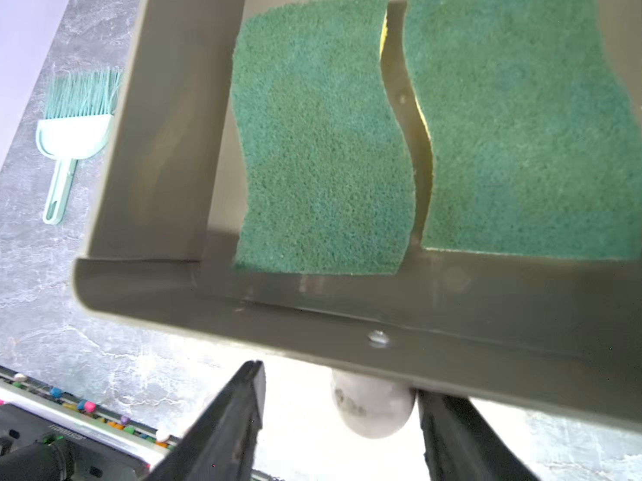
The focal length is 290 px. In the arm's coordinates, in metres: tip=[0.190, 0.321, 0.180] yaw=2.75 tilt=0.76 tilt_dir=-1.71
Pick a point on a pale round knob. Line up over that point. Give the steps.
Pale round knob: at (369, 411)
Going straight down, the gripper lands at: (338, 381)
Gap right in the picture ≈ 0.011 m
Gap up in the picture ≈ -0.005 m
Picture right, in the arm's axes = (cos(yaw), sin(yaw)) = (cos(2.75), sin(2.75)) = (-0.924, 0.382)
Picture up, in the arm's axes = (-sin(yaw), cos(yaw)) = (-0.382, -0.924)
Move = gap right × picture right + gap up × picture up = 0.011 × (-0.924, 0.382) + (-0.005) × (-0.382, -0.924) = (-0.008, 0.009) m
New position = tip + move = (0.190, 0.321) + (-0.008, 0.009) = (0.182, 0.330) m
Length of the move = √((-0.008)² + 0.009²) = 0.012 m
Lined up already (within 0.02 m)? 0.012 < 0.02, so yes
